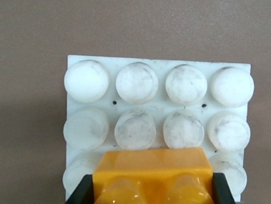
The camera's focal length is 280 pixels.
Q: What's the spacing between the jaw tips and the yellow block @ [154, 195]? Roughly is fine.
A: approx. 2 cm
